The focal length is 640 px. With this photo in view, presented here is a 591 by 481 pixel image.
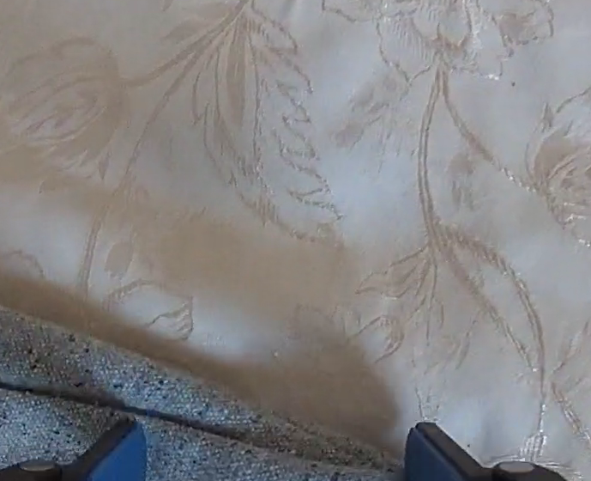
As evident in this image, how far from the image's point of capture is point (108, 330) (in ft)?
0.562

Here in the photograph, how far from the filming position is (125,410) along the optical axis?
14.8 cm

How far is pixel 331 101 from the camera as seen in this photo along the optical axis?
191 millimetres

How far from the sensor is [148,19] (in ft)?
0.647

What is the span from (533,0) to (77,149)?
162mm

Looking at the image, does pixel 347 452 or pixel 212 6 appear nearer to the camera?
pixel 347 452

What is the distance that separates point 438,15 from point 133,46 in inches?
3.98

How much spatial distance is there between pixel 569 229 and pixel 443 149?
0.154 ft

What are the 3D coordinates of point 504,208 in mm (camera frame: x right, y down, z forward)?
(63, -10, 185)

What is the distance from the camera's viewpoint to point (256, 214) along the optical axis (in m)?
0.181

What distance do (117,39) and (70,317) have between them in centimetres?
9.1

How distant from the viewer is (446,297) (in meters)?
0.177

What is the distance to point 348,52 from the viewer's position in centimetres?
19.5

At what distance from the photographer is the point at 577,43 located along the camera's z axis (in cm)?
20.0

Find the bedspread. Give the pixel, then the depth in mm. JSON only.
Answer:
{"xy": [358, 70], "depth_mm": 194}

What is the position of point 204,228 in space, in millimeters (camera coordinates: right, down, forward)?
(-26, -3, 180)
